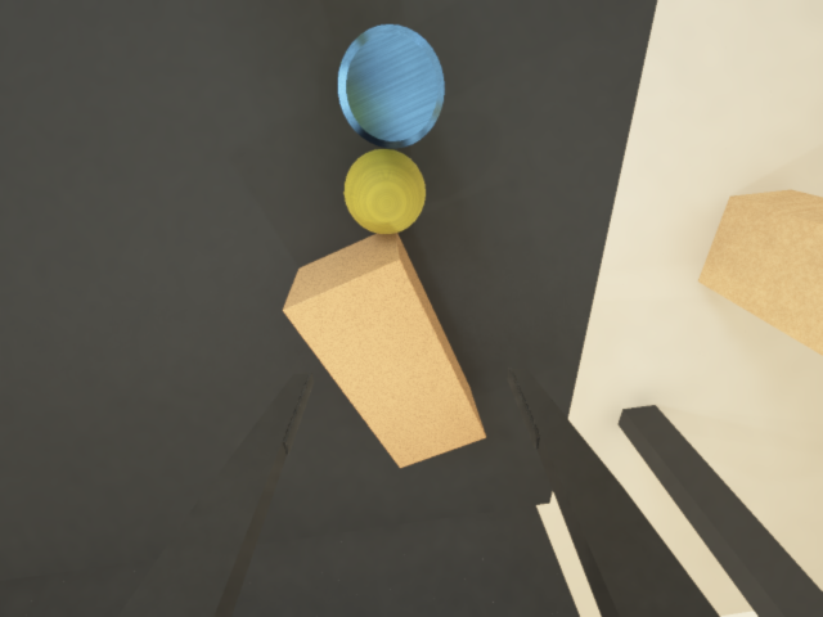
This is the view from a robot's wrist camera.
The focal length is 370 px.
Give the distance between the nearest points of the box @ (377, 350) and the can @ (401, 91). Around 9 cm.
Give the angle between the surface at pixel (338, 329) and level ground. Around 0°.
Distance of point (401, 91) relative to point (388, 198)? Around 10 cm.
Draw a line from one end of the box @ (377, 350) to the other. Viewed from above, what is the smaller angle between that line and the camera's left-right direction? Around 67°.
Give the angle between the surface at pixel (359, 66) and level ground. Around 0°.
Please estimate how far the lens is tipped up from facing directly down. Around 32°.
